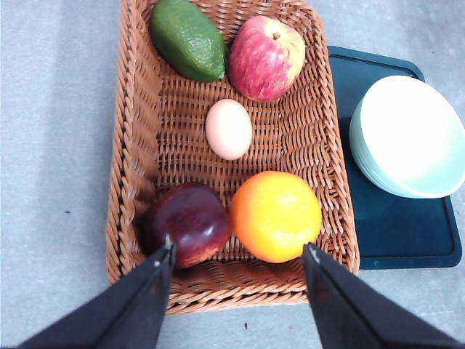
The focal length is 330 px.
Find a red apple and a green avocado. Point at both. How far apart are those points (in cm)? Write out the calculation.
Red apple: pixel (268, 57), depth ~ 29.3 cm
Green avocado: pixel (187, 38), depth ~ 29.2 cm
Offset in the image plane ~ 7.3 cm
Depth offset = 29.3 - 29.2 = 0.1 cm
Distance = sqrt(offset in the image plane**2 + depth offset**2) = sqrt(7.3**2 + 0.1**2) = 7.3 cm
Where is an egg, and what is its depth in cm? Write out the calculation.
Pixel: (229, 129)
Edge pixels: (228, 99), (228, 160)
Size in pixels = 160 - 99 = 61 px
Real size ~ 5.7 cm
Depth = focal length * real size / size in pixels = 330 * 5.7 / 61 = 30.8 cm
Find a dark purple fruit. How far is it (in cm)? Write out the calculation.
Pixel: (190, 222)
Edge pixels: (142, 249), (221, 205)
Size in pixels = sqrt((221 - 142)**2 + (249 - 205)**2) = 90 px
Real size ~ 7.0 cm
Depth = focal length * real size / size in pixels = 330 * 7.0 / 90 = 25.7 cm
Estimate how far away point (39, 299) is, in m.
0.254
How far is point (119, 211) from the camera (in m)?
0.230
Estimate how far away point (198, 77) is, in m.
0.316
